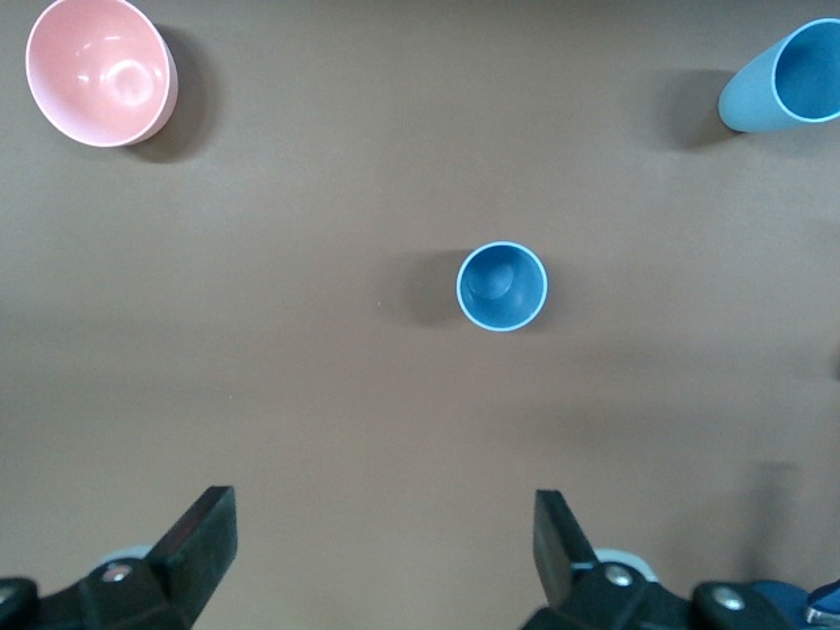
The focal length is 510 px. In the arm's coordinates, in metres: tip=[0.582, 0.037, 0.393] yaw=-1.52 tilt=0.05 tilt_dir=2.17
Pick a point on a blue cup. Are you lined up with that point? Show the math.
Blue cup: at (503, 281)
Going straight down, the gripper lands at: (424, 320)
Gap right in the picture ≈ 0.085 m
Gap up in the picture ≈ 0.042 m
Picture right, in the arm's axes = (cos(yaw), sin(yaw)) = (cos(-1.52), sin(-1.52)) = (0.051, -0.999)
Picture up, in the arm's axes = (-sin(yaw), cos(yaw)) = (0.999, 0.051)
Move = gap right * picture right + gap up * picture up = 0.085 * (0.051, -0.999) + 0.042 * (0.999, 0.051) = (0.046, -0.083) m
Target = tip + move = (0.582, 0.037) + (0.046, -0.083) = (0.628, -0.046) m
Length of the move = sqrt(0.046^2 + (-0.083)^2) = 0.095 m
Lined up (within 0.02 m)? 0.095 >= 0.02, so no
